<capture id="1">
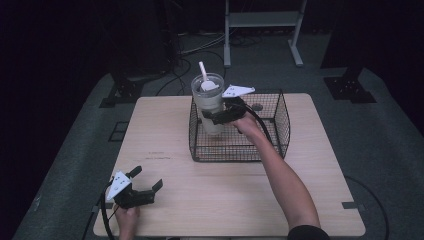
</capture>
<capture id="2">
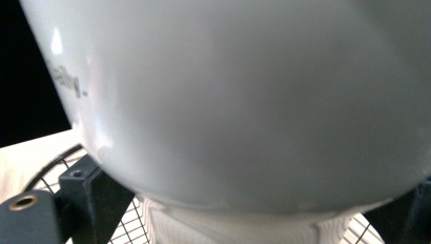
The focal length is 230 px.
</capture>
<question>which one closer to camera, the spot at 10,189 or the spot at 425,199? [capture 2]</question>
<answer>spot at 425,199</answer>
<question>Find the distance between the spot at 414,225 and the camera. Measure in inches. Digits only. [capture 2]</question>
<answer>2.5</answer>
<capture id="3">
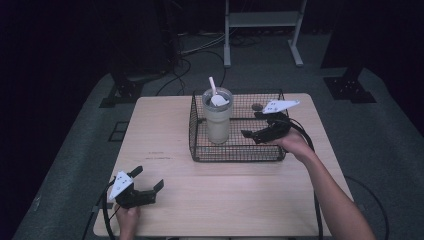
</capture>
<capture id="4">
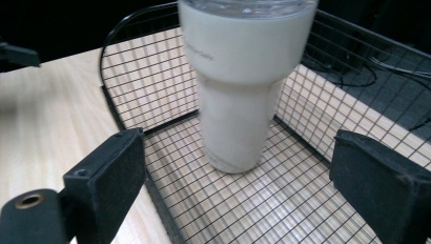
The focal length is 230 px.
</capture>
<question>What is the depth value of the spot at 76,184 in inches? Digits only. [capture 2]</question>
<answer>2.4</answer>
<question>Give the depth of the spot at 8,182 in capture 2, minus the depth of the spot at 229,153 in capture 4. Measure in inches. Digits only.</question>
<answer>2.4</answer>
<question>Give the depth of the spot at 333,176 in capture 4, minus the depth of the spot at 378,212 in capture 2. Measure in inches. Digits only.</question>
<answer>0.8</answer>
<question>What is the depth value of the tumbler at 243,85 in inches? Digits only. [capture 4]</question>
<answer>6.5</answer>
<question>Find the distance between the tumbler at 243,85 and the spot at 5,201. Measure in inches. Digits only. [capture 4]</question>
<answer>11.7</answer>
